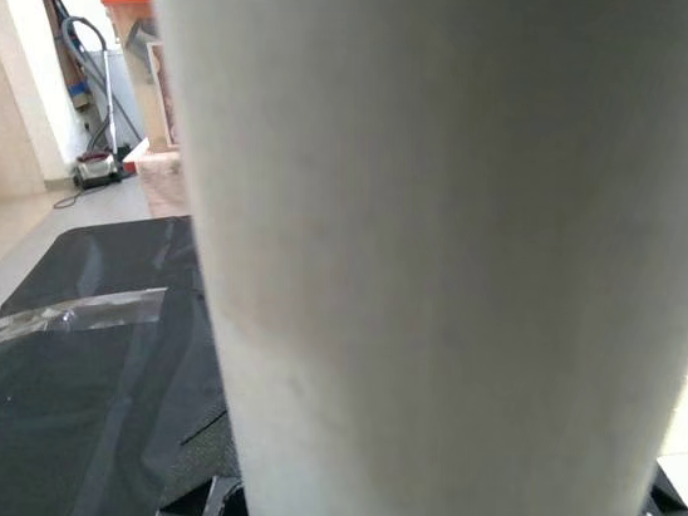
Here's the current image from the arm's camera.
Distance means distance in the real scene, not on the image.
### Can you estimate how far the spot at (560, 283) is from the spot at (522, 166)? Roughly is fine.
1 centimetre

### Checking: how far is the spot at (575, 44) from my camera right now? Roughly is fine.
4 centimetres

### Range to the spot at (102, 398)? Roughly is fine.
36 centimetres

